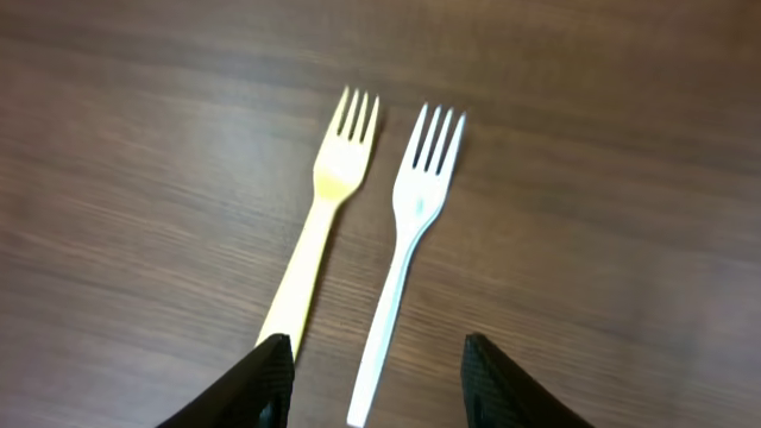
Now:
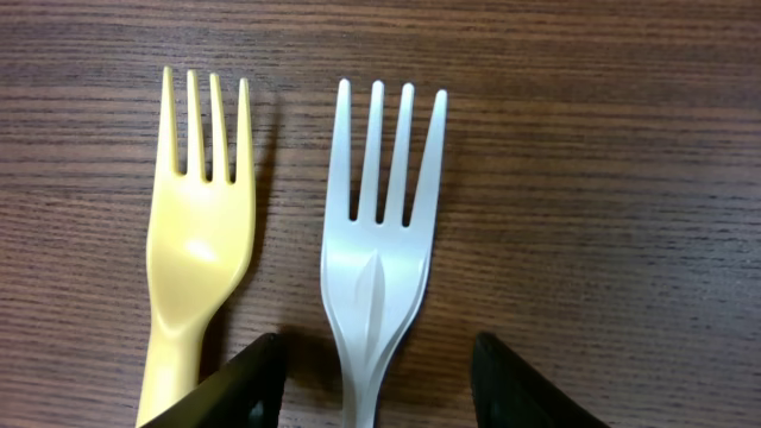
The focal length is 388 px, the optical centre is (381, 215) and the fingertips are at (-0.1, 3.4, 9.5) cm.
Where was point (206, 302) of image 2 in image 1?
[340, 195]
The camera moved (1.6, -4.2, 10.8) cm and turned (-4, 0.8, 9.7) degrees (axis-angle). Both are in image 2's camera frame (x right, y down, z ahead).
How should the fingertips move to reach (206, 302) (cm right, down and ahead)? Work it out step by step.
Match in image 1: (340, 195)
Lens distortion: small
Corrected for the turn = (340, 195) rotated by (4, -0.8, -9.7) degrees = (329, 176)
Shift in y = 176 - 302 = -126 px
Pixels from centre = 176 - 215 = -39 px
Depth = (focal length × move down - pixels from centre × move ahead) / shift = (388 × (-4.2) - (-39) × 10.8) / (-126) = (-1629.6 - (-421.2)) / (-126) = -1208.4 / (-126) = 9.6 cm
Right of the camera = (x - centre x) × depth / focal length = (206 - 381) × 9.6 / 388 = -4.3 cm
Down from the camera = (y - centre y) × depth / focal length = (302 - 215) × 9.6 / 388 = 2.2 cm
Offset = (right, down, depth) - fingertips = (-4.3, 2.2, 9.6) - (-0.1, 3.4, 9.5) = (-4.2, -1.2, 0.1) cm
Would the fingertips close on that exact spot? maybe
